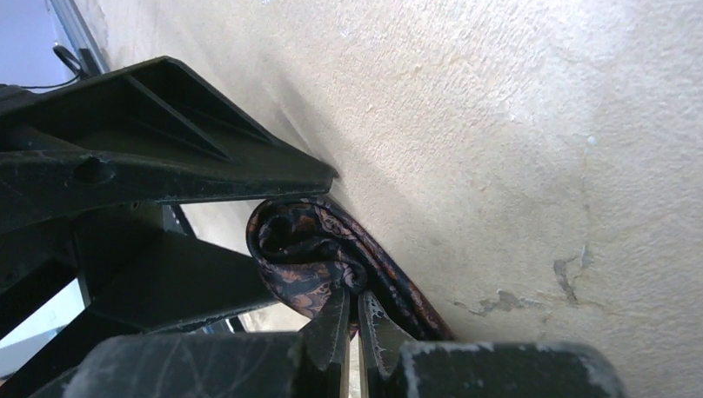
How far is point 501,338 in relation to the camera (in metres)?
0.12

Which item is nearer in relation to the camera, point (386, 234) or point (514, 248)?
point (514, 248)

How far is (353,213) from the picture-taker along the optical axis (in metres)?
0.16

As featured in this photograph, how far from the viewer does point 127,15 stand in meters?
0.33

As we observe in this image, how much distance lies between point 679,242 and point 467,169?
0.167 feet

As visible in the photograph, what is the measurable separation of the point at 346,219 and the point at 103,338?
108 millimetres

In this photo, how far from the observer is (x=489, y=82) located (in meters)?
0.10

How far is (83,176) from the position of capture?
104mm

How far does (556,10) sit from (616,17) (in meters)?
0.01

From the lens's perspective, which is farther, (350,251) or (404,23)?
(350,251)

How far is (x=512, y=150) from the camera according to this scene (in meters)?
0.10

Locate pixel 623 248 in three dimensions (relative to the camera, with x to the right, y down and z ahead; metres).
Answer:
(0.061, 0.011, 0.083)

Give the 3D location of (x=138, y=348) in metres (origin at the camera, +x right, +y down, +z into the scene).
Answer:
(-0.019, 0.013, 0.034)

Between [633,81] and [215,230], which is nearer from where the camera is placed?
[633,81]

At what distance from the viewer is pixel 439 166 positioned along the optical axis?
0.12 metres

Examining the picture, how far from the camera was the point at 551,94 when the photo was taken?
86 mm

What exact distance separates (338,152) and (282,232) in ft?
0.13

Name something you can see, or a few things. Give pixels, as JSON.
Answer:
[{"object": "dark brown-maroon patterned fabric tie", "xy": [309, 250]}]
